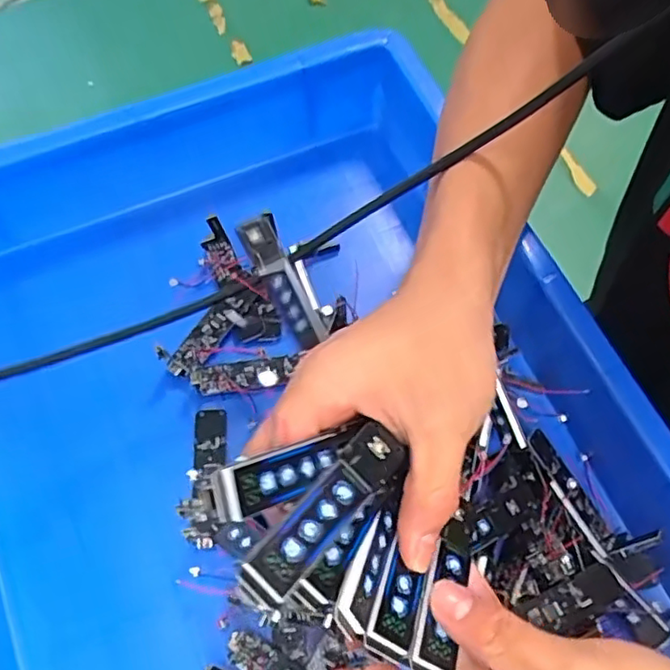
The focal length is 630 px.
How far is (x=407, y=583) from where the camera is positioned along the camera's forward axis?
0.763ft

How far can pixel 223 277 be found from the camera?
0.419m

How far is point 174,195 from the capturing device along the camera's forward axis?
0.454 meters

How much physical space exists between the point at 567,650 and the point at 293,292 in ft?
0.690

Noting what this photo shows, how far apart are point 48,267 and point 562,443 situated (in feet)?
1.150

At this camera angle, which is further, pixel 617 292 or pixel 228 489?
pixel 617 292

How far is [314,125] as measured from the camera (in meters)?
0.458

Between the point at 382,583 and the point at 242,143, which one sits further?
the point at 242,143

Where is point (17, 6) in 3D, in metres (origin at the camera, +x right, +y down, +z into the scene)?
(-0.855, -0.885, 1.763)

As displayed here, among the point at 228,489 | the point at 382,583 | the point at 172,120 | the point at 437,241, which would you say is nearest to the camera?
the point at 228,489

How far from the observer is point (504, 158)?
29.7 cm

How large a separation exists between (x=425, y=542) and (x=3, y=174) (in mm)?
329

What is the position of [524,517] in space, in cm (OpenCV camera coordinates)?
(10.2, 9.9, 33.3)

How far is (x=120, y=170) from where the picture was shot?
42.1 cm

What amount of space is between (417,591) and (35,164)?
1.088ft

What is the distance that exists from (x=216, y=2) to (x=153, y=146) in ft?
4.987

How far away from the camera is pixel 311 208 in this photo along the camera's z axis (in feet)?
1.484

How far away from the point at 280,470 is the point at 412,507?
0.184 feet

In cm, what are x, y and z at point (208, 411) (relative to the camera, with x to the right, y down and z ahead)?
(-7.7, 4.7, 38.3)

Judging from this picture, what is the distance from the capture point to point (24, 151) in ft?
1.266

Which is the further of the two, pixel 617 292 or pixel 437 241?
pixel 617 292

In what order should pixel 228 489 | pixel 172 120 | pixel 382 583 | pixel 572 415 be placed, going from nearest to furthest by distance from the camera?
pixel 228 489, pixel 382 583, pixel 572 415, pixel 172 120

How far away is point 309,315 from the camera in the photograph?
348 millimetres
